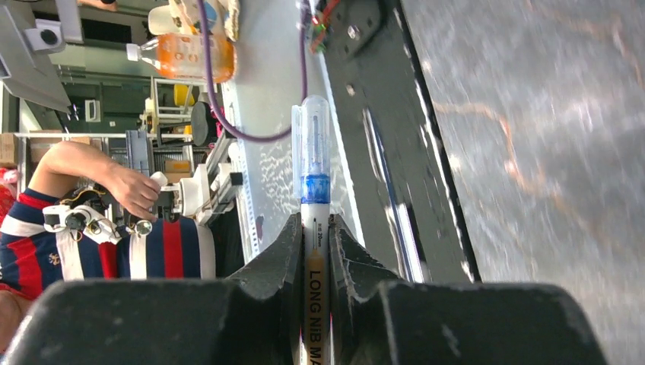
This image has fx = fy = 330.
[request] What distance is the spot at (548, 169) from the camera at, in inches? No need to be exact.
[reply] Maybe 7 inches.
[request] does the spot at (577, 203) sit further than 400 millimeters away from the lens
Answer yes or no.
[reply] No.
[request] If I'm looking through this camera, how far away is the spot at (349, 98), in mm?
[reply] Its depth is about 341 millimeters.
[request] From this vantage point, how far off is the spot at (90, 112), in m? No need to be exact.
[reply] It's 4.76 meters away.
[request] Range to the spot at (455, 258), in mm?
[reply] About 243 millimeters.
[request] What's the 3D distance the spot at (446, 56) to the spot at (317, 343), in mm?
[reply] approx 215 millimeters
